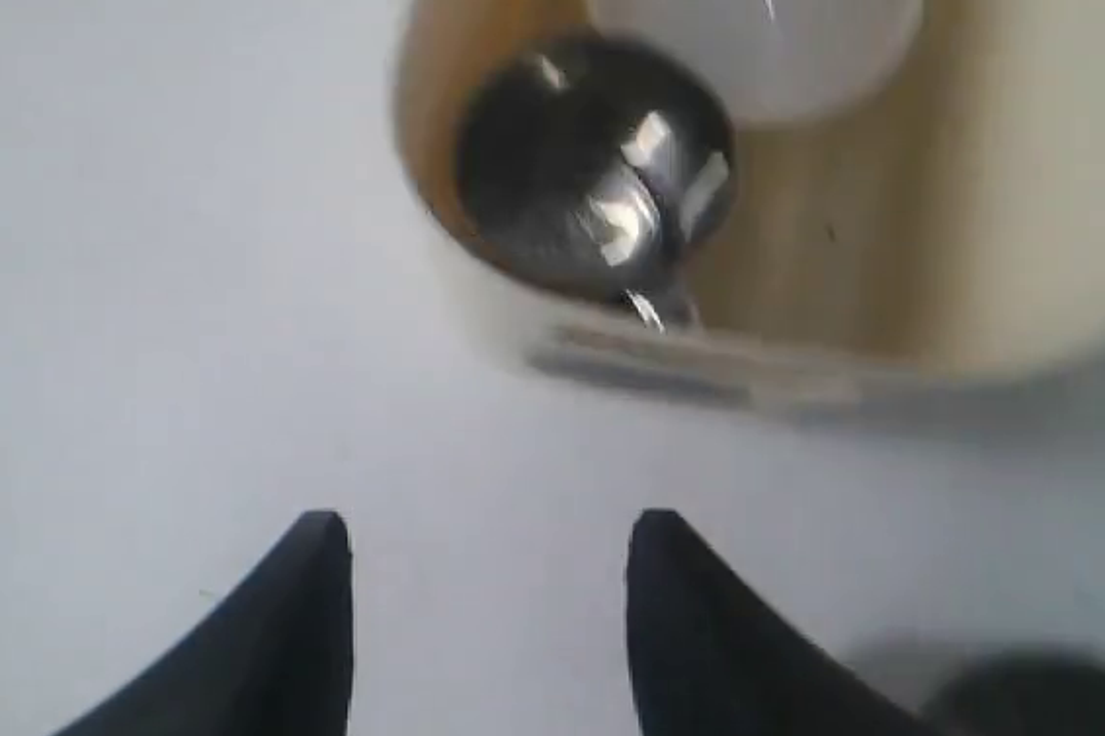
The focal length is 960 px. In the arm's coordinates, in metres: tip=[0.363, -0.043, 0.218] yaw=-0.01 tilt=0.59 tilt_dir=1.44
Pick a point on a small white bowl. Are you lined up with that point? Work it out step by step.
Small white bowl: pixel (785, 0)
Spot straight below the gripper: (433, 557)
Gap right in the image: about 0.131 m
Gap up in the image: about 0.206 m
Image right, in the arm's axes = (cos(yaw), sin(yaw)) = (cos(-0.01), sin(-0.01)) = (1.000, -0.010)
Image up, in the arm's axes = (-sin(yaw), cos(yaw)) = (0.010, 1.000)
Move = gap right * image right + gap up * image up = 0.131 * (1.000, -0.010) + 0.206 * (0.010, 1.000) = (0.133, 0.205) m
New position = tip + move = (0.363, -0.043) + (0.133, 0.205) = (0.496, 0.162) m
Distance to move = sqrt(0.133^2 + 0.205^2) = 0.244 m
Lined up (within 0.02 m)? 0.244 >= 0.02, so no
